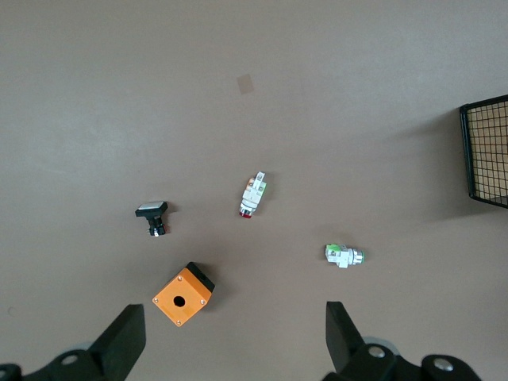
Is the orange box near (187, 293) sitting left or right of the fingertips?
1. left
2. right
1
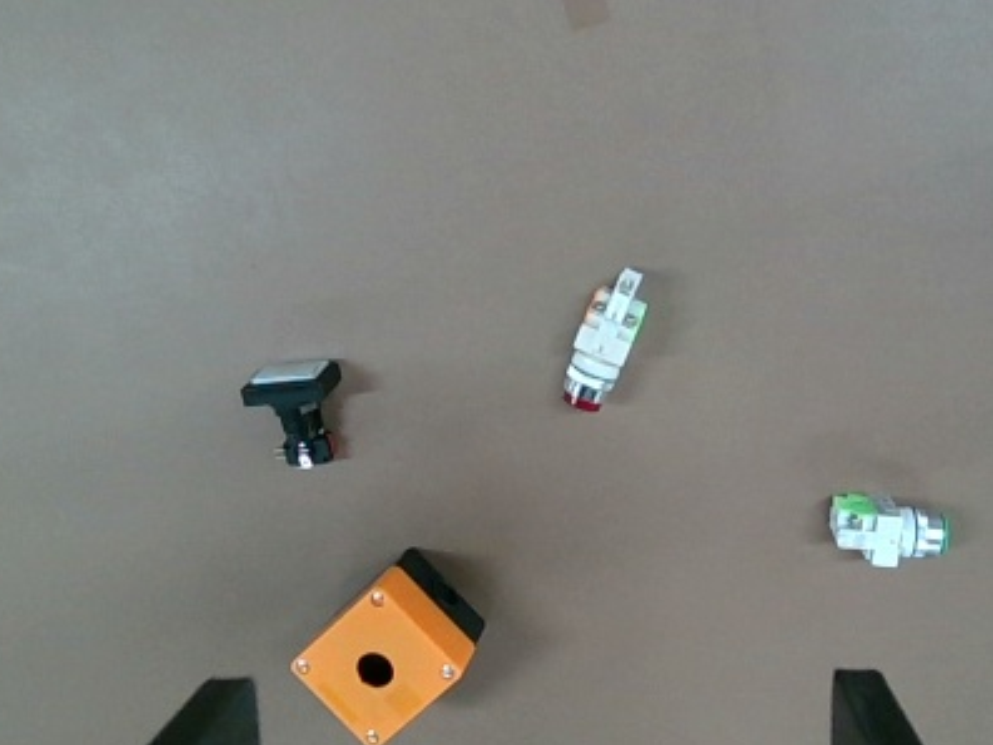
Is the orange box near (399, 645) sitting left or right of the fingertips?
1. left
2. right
1
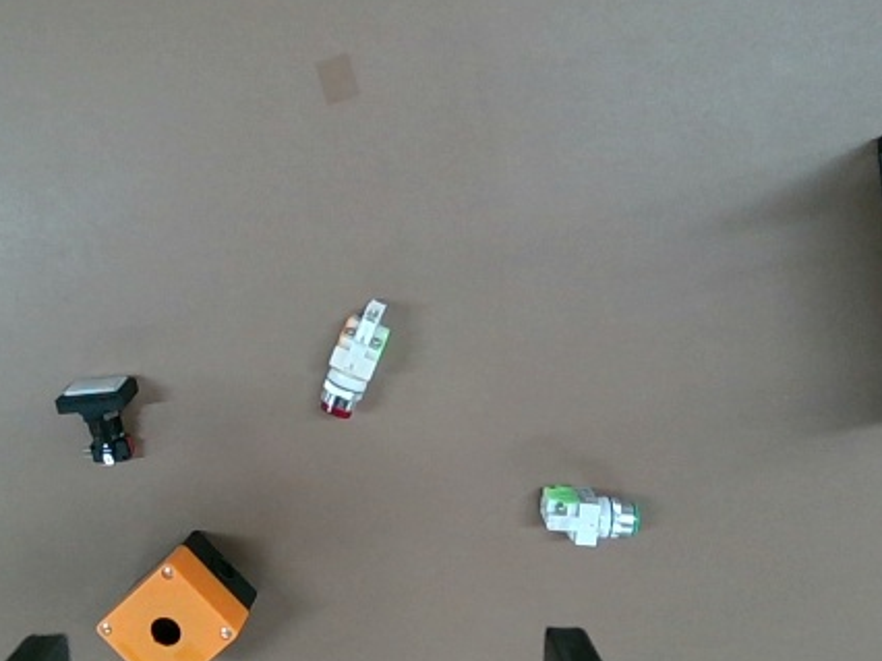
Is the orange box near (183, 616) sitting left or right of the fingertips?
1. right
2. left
2
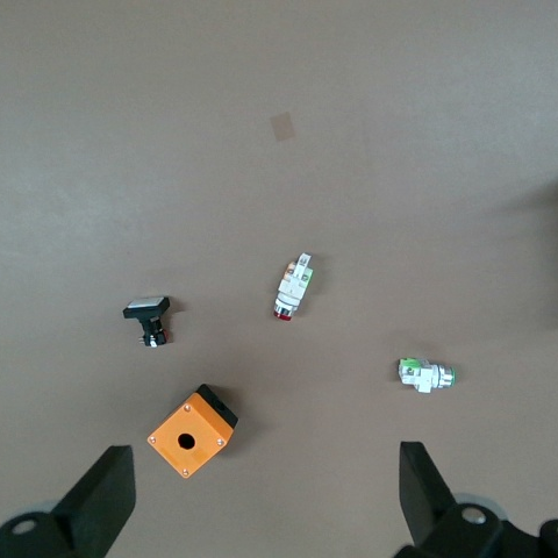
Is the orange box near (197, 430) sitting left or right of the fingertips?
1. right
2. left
2
